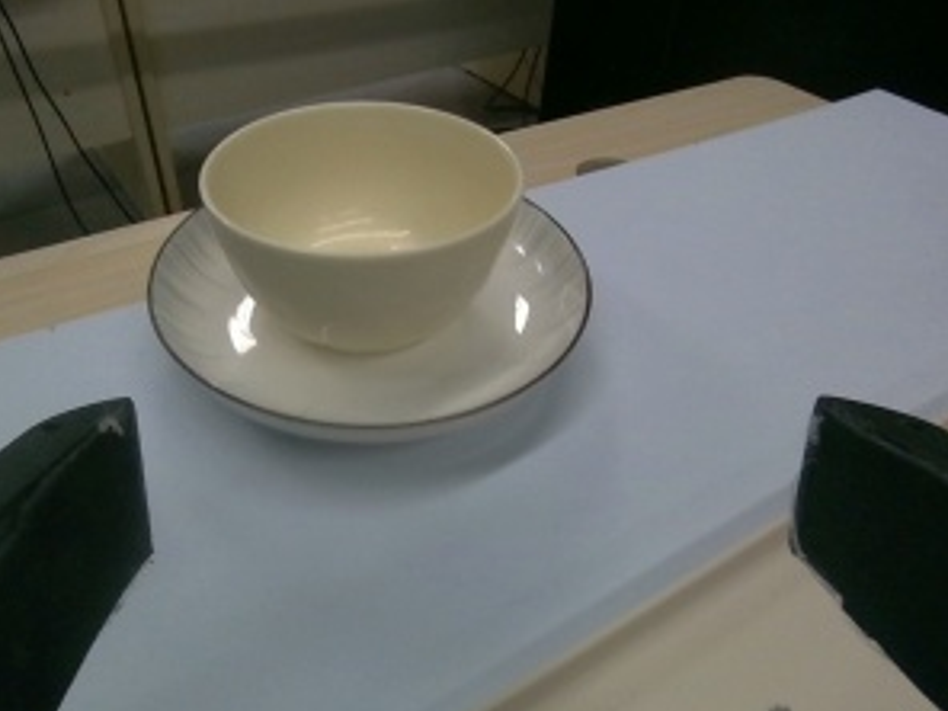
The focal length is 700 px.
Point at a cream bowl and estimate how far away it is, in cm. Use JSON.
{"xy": [357, 193], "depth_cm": 31.6}
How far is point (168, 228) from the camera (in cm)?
39.9
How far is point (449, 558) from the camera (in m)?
0.23
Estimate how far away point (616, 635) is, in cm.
19.5
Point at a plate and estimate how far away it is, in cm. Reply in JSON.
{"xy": [405, 395], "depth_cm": 26.9}
